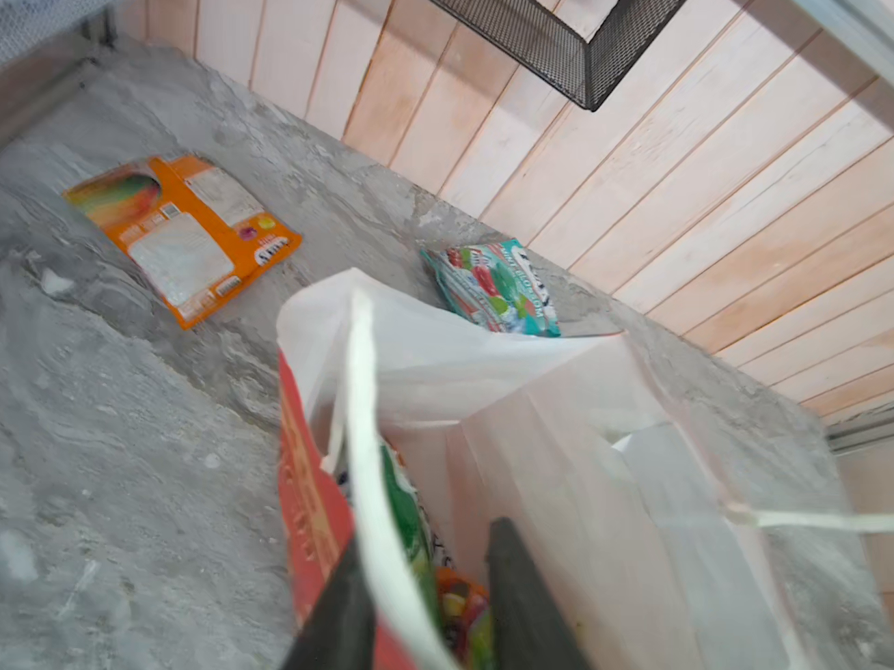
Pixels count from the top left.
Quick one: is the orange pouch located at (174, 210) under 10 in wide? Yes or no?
Yes
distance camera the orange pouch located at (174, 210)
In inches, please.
15.8 in
